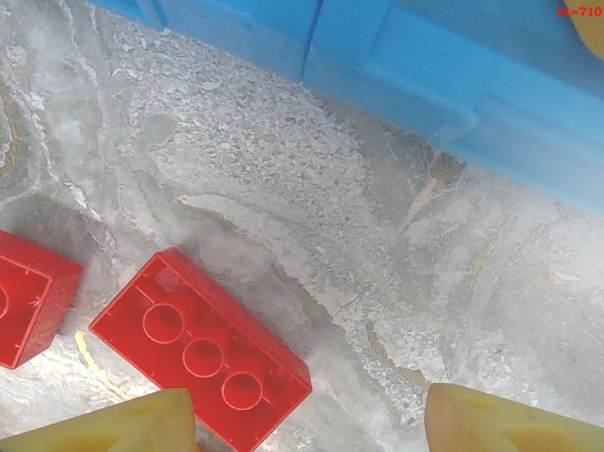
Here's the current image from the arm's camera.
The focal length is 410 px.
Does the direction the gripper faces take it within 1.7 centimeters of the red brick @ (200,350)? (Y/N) N
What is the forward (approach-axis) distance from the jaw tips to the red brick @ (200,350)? 3.5 centimeters
